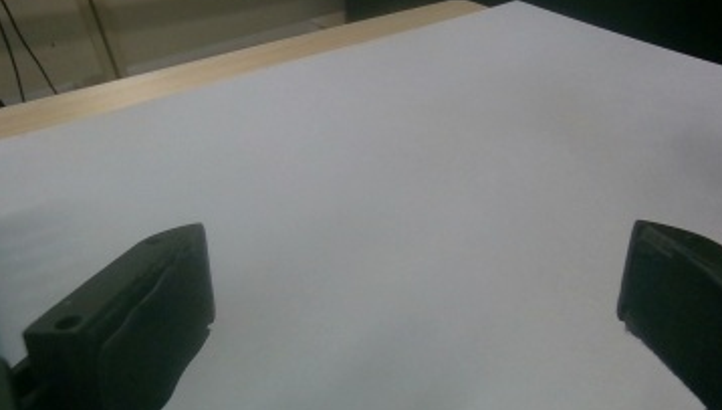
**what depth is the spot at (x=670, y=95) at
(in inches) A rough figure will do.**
16 in or so.

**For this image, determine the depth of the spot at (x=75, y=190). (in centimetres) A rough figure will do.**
Around 28 cm.

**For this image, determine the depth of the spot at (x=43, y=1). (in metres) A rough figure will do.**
It's roughly 1.15 m from the lens.

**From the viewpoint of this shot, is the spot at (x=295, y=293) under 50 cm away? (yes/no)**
yes

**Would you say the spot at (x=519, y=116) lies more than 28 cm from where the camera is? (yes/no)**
yes

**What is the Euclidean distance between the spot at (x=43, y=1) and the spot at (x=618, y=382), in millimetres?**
About 1467 mm apart.

